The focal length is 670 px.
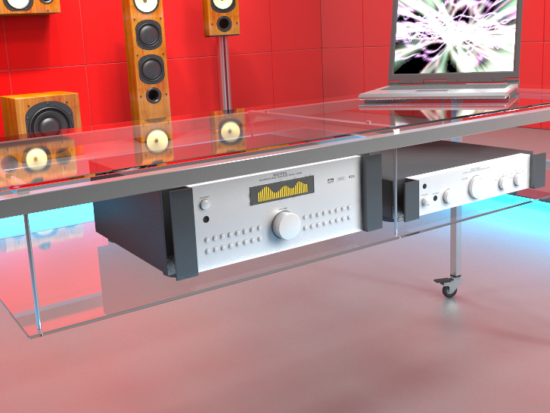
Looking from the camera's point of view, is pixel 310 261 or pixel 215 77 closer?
pixel 310 261

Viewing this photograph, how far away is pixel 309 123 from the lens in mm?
1307

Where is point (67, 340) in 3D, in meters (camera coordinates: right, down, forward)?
(-0.62, 0.40, 2.01)

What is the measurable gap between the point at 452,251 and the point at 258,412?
916 millimetres

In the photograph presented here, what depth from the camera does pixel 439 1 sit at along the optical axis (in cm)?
182

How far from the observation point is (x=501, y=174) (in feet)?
4.83

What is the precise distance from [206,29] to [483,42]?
2904 mm

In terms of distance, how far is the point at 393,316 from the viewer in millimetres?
2101

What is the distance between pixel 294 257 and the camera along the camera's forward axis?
1.18 m

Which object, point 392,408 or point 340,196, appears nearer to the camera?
point 340,196

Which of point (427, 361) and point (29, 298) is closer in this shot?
point (29, 298)

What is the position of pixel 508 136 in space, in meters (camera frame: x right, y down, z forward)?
(1.29, -0.39, 3.79)

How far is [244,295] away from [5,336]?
2.56 ft

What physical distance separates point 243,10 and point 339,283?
3.15 meters

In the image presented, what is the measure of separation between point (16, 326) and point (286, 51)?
3648 millimetres

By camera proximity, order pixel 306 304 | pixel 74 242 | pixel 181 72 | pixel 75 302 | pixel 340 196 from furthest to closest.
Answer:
pixel 181 72
pixel 306 304
pixel 74 242
pixel 340 196
pixel 75 302

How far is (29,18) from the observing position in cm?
410

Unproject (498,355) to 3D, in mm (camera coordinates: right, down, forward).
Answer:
(589, 393, 1834)

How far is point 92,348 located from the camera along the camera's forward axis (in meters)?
1.95

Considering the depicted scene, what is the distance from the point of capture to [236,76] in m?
5.04

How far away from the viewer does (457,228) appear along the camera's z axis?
7.11 ft

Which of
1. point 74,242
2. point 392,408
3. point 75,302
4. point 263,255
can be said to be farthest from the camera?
point 392,408

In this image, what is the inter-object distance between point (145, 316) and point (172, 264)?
116 cm
